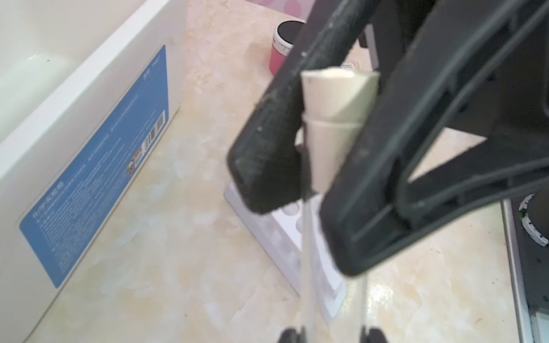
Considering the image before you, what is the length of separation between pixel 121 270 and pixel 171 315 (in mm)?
59

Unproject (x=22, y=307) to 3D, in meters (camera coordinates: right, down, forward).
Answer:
(-0.167, 0.084, 0.298)

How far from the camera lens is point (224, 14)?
1.948 ft

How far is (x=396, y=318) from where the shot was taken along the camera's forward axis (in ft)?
1.179

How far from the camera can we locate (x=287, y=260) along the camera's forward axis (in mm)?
356

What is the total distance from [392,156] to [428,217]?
0.020 m

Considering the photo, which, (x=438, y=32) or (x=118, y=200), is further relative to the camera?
(x=118, y=200)

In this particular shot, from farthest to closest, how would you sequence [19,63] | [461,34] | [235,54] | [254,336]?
1. [235,54]
2. [19,63]
3. [254,336]
4. [461,34]

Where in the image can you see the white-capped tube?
(330, 294)

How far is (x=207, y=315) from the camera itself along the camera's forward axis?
0.349m

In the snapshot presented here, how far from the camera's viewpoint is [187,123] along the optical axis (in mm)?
462

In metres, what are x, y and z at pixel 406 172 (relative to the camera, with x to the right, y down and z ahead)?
(0.022, 0.000, 0.063)

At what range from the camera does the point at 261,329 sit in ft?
1.135

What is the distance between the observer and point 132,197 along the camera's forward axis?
40.3cm

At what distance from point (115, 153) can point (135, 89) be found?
0.173 ft

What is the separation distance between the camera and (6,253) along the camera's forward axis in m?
0.252

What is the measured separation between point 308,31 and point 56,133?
0.702 ft

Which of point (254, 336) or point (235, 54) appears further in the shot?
point (235, 54)
